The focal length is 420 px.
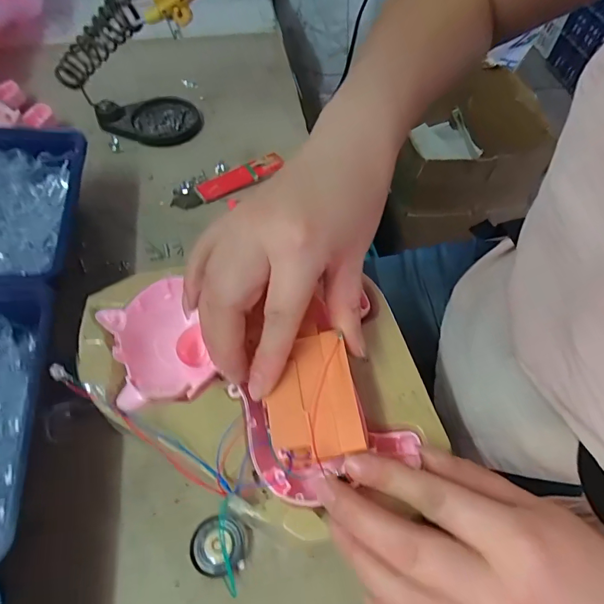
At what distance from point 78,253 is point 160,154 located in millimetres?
124

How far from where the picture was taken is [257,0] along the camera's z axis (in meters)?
0.55

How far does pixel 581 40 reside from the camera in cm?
29.9

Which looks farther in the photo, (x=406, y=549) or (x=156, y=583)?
(x=156, y=583)

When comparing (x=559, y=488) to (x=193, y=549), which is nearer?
(x=193, y=549)

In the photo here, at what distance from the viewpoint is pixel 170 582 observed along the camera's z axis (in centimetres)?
21.7

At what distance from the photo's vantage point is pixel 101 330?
0.784 feet

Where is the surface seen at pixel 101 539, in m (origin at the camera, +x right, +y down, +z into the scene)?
(-0.108, 0.127, 0.228)

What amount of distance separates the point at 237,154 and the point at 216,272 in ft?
0.78

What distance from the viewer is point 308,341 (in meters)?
0.21

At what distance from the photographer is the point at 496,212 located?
854 mm

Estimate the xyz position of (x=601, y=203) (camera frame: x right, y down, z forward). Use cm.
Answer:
(13.3, -4.4, 18.5)

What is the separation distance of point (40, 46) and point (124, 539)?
1.720ft

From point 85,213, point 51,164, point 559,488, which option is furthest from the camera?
point 85,213

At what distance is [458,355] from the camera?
32.1cm

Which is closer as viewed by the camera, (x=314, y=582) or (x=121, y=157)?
(x=314, y=582)

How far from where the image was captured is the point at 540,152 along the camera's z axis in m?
0.74

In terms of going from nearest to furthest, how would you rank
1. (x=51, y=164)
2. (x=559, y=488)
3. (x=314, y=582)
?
(x=314, y=582), (x=559, y=488), (x=51, y=164)

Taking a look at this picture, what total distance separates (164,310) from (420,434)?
164 millimetres

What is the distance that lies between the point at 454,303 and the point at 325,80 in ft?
2.13

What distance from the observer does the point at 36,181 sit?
307mm

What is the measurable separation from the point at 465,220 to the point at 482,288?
59.0 cm

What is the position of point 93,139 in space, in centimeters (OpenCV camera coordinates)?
(-19.6, -15.3, 39.4)
